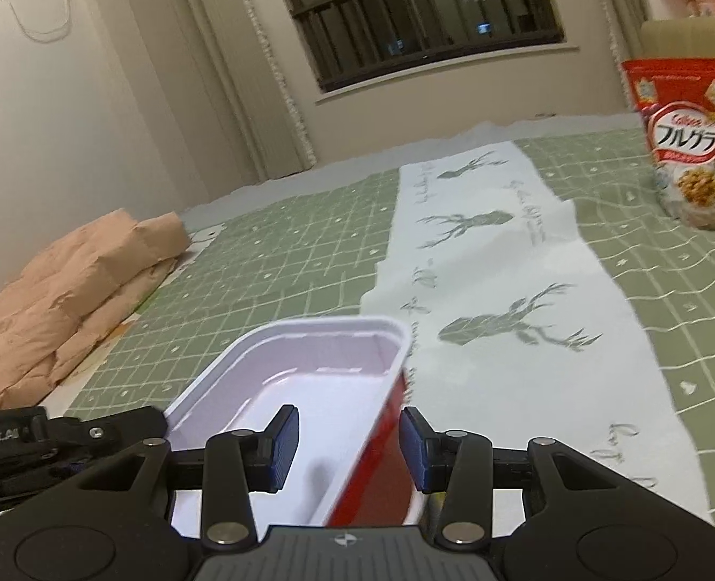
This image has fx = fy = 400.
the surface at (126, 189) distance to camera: 56 inches.
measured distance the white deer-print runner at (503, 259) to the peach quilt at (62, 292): 33 inches.
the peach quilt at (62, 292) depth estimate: 27 inches.
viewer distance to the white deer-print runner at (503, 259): 19 inches.
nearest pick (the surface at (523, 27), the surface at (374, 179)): The surface at (374, 179).
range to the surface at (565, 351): 13 inches.
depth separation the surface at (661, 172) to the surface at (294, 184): 32 inches.
